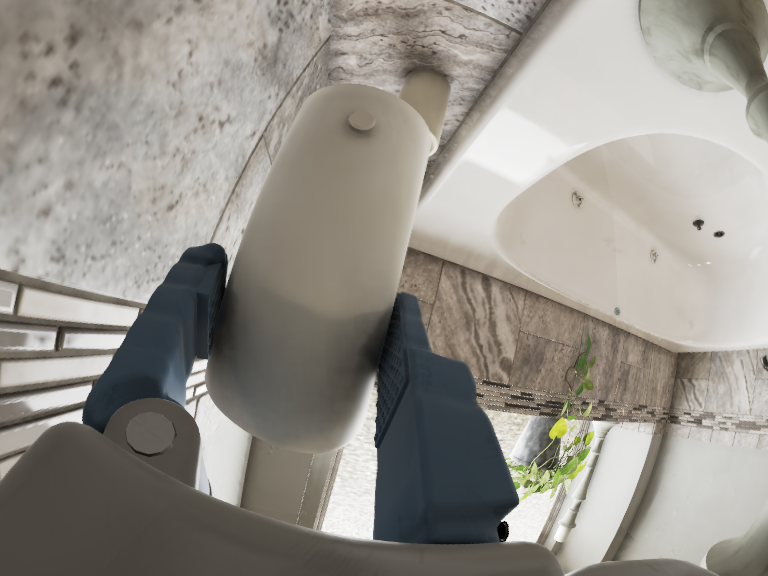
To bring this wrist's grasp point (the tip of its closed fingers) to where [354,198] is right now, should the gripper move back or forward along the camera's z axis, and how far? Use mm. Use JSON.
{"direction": "back", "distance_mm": 40}

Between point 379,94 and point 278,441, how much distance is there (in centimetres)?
14.4

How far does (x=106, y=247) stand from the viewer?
3.99 inches

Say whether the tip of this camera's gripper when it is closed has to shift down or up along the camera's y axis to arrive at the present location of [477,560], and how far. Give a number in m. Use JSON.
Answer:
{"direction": "down", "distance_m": 0.020}

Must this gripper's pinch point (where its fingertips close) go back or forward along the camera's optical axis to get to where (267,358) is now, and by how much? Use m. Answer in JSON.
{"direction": "back", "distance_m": 0.053}

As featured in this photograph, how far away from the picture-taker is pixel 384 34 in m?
0.28

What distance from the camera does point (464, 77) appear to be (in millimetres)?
320

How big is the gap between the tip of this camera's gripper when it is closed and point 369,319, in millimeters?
36

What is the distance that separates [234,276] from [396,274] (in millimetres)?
65

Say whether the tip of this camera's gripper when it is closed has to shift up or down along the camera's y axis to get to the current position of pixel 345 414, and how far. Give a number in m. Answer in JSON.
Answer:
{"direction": "down", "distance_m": 0.031}

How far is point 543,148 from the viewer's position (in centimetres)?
34.1

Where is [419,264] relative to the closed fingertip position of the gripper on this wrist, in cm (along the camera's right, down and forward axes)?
(10.7, -8.7, 75.9)

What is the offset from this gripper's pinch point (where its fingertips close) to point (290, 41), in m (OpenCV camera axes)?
(-0.090, -0.249, 0.059)

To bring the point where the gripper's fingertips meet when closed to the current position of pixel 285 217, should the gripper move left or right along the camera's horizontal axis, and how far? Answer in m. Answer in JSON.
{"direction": "left", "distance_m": 0.037}

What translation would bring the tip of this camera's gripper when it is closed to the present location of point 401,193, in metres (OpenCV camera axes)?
(0.006, -0.054, -0.026)

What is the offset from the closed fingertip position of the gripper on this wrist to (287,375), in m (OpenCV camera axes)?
(-0.033, 0.013, -0.053)

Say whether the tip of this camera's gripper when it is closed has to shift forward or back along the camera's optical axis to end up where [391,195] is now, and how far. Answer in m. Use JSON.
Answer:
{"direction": "back", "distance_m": 0.031}

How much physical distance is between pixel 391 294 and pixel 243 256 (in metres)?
0.06

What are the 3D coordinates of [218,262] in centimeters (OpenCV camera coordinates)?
(-6.8, -1.1, 10.9)

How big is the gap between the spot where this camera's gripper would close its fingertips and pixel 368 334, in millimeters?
36
